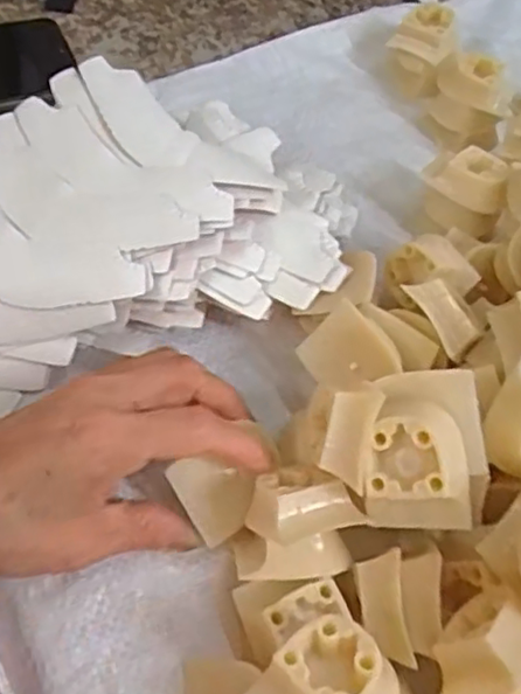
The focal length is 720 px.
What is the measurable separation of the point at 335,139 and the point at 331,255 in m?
0.13

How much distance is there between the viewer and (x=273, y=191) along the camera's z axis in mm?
347

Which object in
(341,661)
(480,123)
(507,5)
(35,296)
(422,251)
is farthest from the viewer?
(507,5)

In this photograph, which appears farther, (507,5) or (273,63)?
(507,5)

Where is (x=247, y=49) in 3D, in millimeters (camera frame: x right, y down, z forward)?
(-9, -206, 475)

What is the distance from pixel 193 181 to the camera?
0.33 metres

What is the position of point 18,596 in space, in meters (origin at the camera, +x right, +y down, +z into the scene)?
(-0.097, 0.098, 0.303)

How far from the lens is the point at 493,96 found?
1.432 feet

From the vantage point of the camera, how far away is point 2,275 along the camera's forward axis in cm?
32.1

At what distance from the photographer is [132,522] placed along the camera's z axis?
0.977 ft

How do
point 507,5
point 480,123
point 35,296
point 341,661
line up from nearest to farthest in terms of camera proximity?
1. point 341,661
2. point 35,296
3. point 480,123
4. point 507,5

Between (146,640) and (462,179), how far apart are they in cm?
27.2

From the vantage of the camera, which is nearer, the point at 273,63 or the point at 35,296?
the point at 35,296

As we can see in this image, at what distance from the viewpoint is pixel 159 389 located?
0.976 ft

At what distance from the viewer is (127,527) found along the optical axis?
29.6 cm

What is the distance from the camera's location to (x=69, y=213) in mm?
329

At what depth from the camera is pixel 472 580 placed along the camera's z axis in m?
0.30

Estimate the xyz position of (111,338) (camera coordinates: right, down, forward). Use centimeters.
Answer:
(-7.3, -0.5, 35.2)

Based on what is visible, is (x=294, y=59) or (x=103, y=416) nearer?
(x=103, y=416)

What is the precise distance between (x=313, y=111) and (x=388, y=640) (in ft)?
1.03

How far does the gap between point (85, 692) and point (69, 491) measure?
79 mm

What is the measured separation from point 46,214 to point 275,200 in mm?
111
